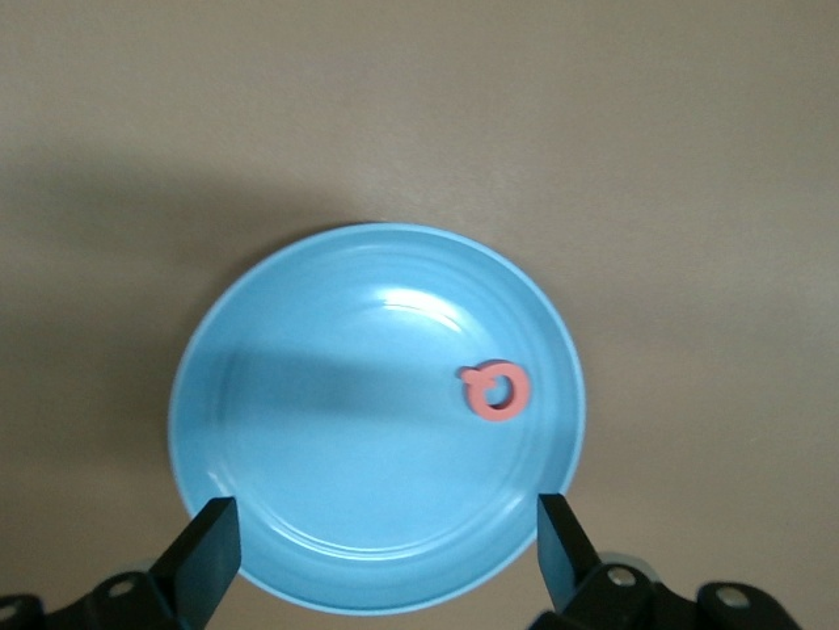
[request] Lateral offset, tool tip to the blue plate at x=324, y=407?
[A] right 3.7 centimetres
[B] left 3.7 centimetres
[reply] [B]
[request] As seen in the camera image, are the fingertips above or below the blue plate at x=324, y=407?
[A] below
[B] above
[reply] [A]
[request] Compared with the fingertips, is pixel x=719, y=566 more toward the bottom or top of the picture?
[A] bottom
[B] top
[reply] [A]
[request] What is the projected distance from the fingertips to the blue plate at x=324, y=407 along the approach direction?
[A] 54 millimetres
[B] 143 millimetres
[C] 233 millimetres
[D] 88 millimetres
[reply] [D]
